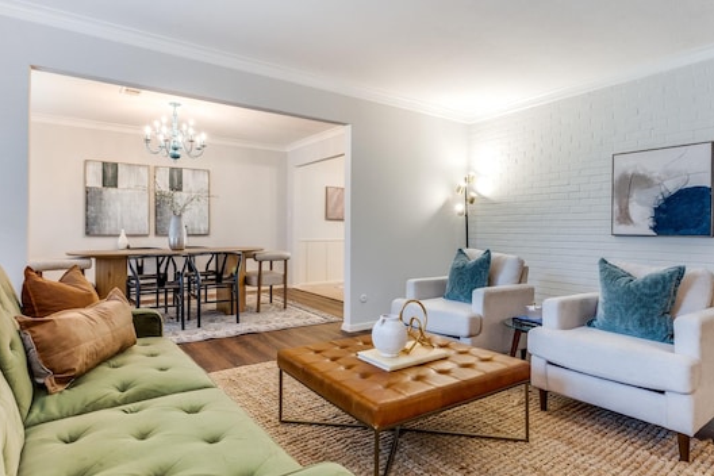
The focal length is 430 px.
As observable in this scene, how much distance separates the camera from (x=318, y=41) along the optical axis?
343cm

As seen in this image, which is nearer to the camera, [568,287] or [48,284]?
[48,284]

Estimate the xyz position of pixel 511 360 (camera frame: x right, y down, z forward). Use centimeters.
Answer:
(78, 61, 209)

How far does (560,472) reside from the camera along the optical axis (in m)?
1.82

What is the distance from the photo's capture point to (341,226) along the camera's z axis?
8358 millimetres

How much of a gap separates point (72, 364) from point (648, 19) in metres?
3.92

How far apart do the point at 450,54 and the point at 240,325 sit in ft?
11.2

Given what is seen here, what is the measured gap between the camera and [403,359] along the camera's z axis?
2.04m

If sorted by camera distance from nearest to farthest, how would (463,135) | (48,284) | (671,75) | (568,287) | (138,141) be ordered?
(48,284) < (671,75) < (568,287) < (463,135) < (138,141)

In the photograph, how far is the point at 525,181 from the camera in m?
4.70

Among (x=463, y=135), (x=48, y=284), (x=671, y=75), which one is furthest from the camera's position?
(x=463, y=135)

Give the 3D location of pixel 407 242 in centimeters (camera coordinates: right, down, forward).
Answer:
(59, 6, 487)

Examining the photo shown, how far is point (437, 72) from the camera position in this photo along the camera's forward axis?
4.00m

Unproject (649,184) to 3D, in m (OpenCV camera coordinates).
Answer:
(2.56, -0.47, 3.63)

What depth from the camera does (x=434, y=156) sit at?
5065mm

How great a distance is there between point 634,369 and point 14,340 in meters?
2.60

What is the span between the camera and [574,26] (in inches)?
120

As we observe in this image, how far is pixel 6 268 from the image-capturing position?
2954 millimetres

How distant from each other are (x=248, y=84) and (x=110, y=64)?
103 cm

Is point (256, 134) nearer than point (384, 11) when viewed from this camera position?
No

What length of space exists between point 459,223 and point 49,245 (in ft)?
17.5

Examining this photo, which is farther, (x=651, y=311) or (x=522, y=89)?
(x=522, y=89)

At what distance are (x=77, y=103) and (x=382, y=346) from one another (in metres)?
5.01
